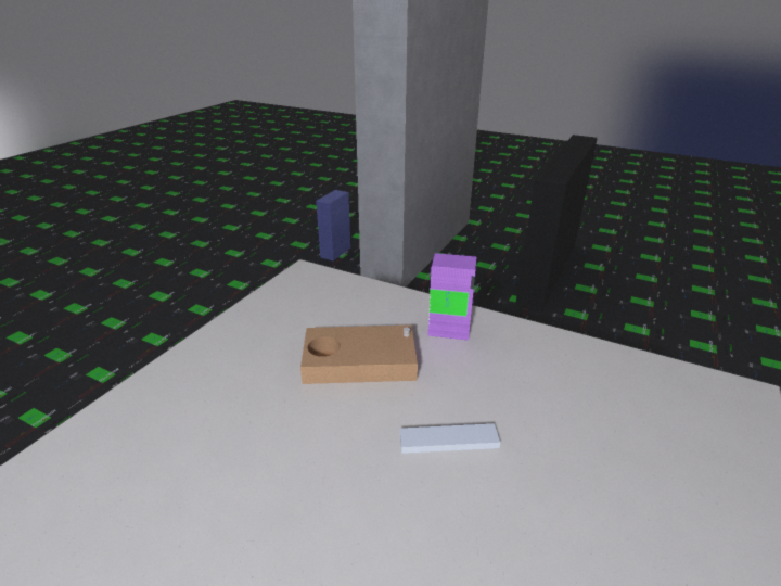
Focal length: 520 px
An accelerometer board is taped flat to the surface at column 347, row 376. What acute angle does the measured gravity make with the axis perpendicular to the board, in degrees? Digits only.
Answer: 90
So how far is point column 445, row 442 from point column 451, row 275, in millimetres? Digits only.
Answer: 233
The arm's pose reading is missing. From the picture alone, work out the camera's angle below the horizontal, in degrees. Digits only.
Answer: 31
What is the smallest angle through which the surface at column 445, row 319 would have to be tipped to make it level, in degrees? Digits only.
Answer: 90
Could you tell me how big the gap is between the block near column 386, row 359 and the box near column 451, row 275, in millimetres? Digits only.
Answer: 28
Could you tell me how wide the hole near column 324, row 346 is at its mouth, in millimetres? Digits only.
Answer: 45
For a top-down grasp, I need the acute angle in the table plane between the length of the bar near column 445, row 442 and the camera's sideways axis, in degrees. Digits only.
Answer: 4
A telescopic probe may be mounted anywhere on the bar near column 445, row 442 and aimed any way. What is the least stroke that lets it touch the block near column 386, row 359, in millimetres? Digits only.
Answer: 92
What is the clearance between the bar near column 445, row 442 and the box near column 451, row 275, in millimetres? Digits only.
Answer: 176
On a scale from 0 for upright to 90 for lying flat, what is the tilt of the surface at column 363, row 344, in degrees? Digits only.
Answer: 90
